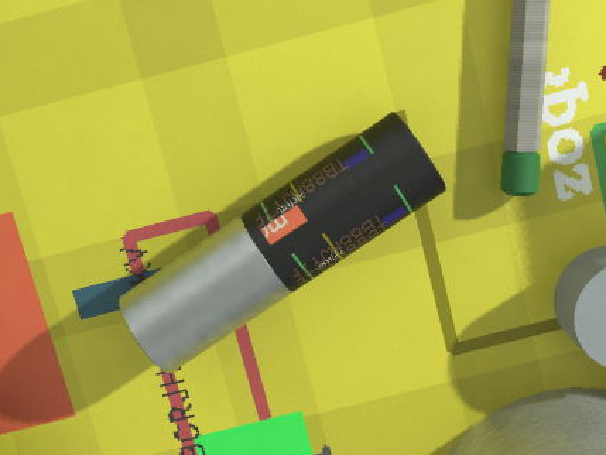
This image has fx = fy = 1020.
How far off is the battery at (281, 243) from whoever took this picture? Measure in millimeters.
190
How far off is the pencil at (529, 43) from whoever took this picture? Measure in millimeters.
197
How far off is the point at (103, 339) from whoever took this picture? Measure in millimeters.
211
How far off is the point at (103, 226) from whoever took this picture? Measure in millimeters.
206
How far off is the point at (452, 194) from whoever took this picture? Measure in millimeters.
209
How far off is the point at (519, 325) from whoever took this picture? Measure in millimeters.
215
